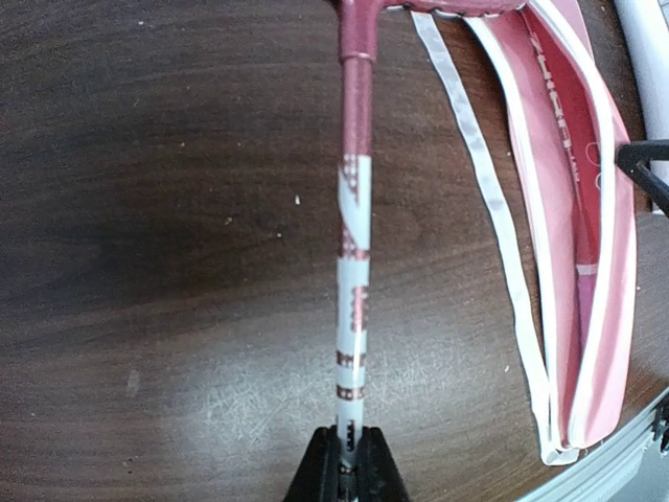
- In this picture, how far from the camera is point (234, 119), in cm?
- That's 17.9 cm.
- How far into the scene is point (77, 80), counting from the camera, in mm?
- The depth is 148 mm.
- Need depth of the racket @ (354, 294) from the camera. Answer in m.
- It's about 0.076 m away.
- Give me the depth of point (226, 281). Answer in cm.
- Depth: 18.2 cm.
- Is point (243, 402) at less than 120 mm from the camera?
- Nope
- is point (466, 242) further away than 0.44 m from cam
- Nope
